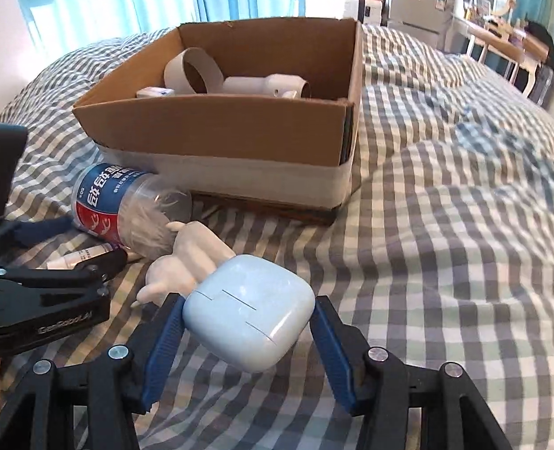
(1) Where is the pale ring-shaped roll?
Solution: In the open brown box.
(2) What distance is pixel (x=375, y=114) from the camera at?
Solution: 28.9 cm
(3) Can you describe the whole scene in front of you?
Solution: I'm looking down at a rumpled cloth with wavy dark and light stripes, with an open-topped brown box and several small objects on it. My gripper's dark fingers are on either side of a rounded, shiny object, and part of another black device shows at the left edge. Bright curtains and some furniture are visible in the background.
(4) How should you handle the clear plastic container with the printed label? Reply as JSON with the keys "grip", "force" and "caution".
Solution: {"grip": "close the fingers around its rounded sides", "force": "gentle", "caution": "the thin clear plastic may dent and the round body may roll"}
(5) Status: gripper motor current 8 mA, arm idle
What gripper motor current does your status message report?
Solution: The status message reports a gripper motor current of 8 mA.
